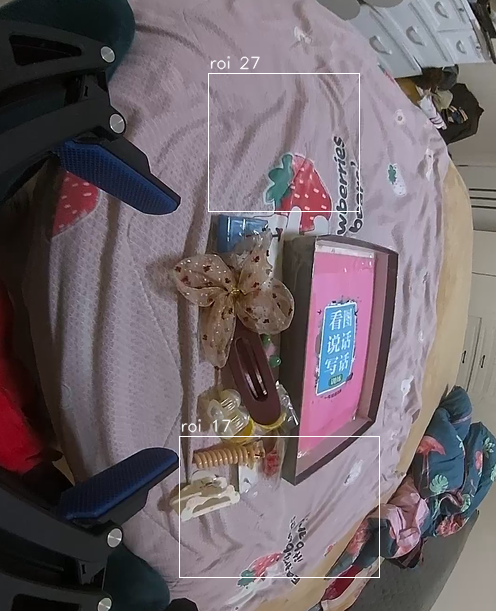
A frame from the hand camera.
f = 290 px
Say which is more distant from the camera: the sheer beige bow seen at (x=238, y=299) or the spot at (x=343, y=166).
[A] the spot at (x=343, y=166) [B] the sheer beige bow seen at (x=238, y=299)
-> A
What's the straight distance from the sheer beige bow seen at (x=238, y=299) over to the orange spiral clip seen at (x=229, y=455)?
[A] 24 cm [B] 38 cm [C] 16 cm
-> C
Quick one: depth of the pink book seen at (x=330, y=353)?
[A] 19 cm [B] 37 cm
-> B
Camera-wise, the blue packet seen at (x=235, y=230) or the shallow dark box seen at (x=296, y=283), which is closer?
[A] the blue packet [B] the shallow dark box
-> A
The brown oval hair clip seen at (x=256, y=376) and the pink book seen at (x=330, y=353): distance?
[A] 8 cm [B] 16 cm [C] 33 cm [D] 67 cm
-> B
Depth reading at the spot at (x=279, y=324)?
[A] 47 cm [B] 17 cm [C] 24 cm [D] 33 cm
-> C
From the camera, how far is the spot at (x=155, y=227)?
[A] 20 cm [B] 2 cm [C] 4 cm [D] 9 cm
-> A
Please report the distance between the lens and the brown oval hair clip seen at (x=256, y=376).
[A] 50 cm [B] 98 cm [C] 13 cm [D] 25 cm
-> D
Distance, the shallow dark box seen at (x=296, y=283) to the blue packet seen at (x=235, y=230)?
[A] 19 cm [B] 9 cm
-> B
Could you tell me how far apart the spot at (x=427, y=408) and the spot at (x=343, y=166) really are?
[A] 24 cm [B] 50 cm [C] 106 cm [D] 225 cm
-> C
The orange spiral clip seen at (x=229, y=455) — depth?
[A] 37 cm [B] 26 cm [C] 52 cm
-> B
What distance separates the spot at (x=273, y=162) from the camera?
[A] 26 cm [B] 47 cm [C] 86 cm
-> A
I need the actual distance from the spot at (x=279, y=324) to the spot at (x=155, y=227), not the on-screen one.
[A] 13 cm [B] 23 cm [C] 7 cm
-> A
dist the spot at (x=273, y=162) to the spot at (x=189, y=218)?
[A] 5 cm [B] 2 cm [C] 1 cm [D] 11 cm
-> D
